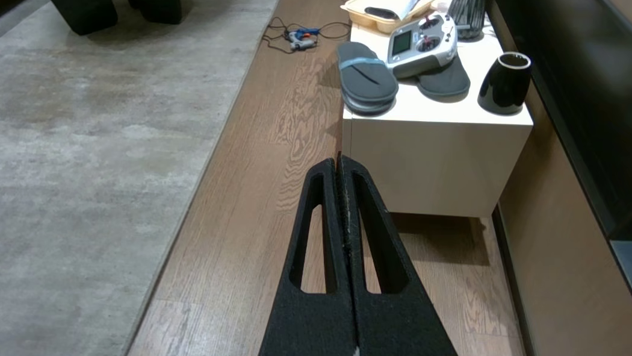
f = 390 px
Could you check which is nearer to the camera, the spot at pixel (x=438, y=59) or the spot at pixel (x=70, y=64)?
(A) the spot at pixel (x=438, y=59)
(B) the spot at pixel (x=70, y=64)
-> (A)
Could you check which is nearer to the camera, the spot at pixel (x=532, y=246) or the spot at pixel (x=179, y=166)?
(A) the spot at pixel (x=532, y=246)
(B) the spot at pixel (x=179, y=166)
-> (A)
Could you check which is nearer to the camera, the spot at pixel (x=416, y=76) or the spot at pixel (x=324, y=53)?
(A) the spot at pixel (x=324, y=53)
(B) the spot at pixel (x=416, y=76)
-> (B)
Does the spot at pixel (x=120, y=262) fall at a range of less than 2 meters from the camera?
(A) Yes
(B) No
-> (A)
